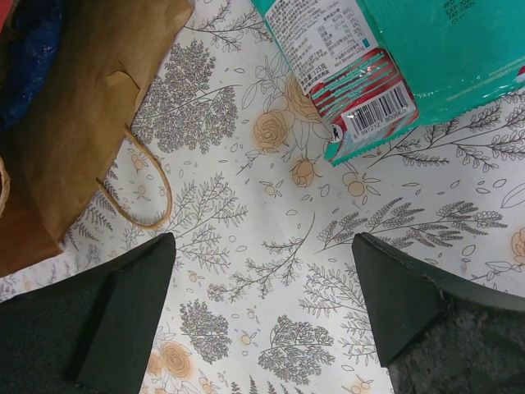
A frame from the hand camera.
To come at the teal packet near x=385, y=67 from its side facing the gripper, should you approach it from its left or right, in the camera's view? Return JSON. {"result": "left"}
Would lifting the teal packet near x=385, y=67 straight up in the picture leave it on the left side of the image? Return JSON. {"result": "no"}
